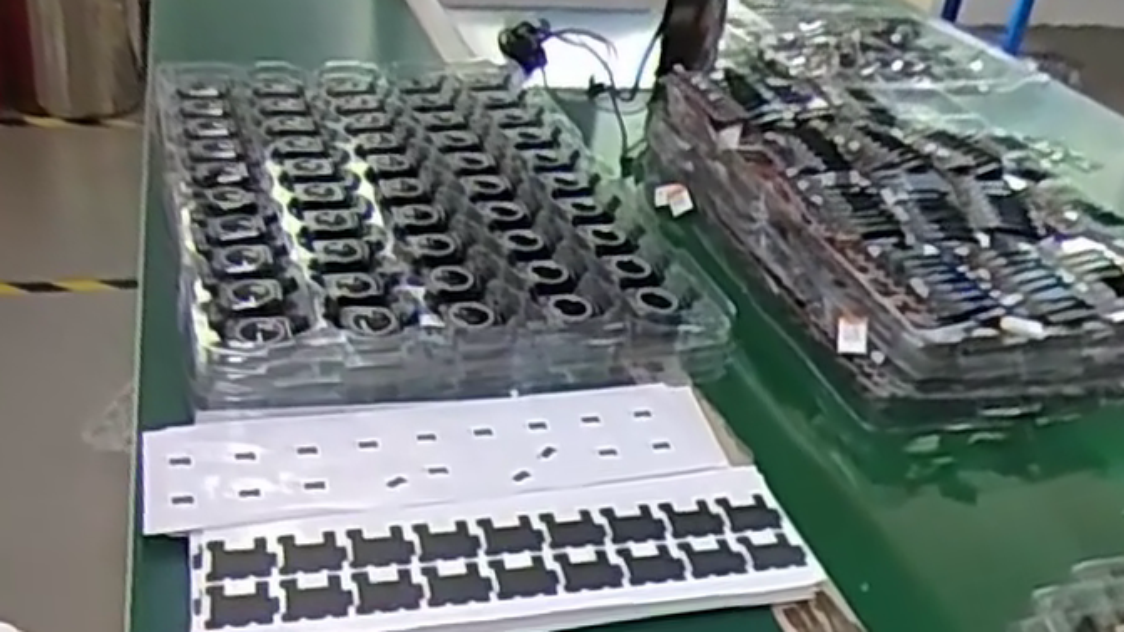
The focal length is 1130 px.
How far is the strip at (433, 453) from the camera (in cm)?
62.9
